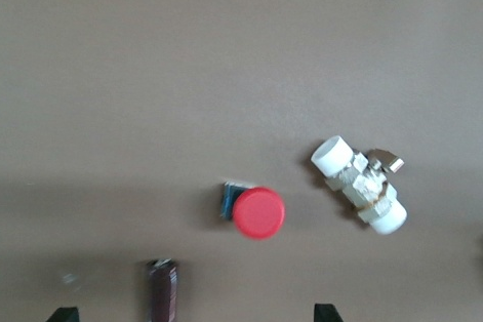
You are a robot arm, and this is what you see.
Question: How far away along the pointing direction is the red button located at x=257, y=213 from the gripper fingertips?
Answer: 125 millimetres

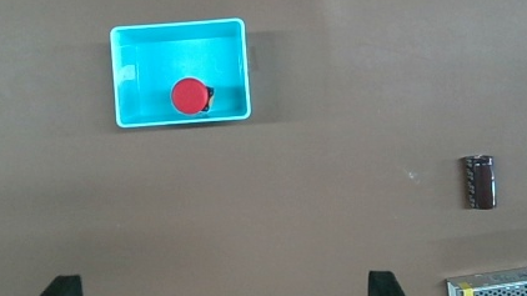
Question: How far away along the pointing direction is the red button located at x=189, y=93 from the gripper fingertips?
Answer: 349 millimetres

